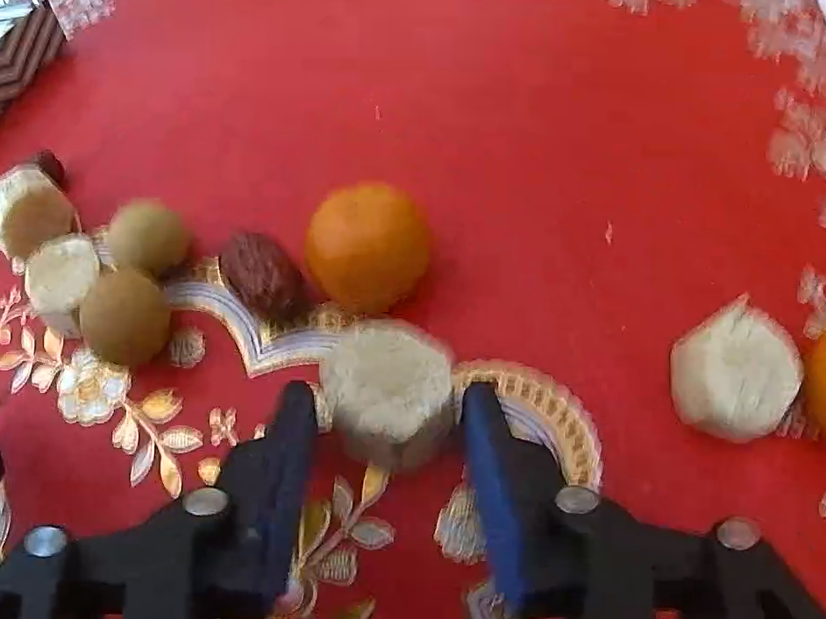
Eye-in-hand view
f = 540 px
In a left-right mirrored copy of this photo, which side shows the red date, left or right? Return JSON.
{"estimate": "right"}

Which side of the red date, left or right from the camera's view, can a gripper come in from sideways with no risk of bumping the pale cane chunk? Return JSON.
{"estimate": "left"}

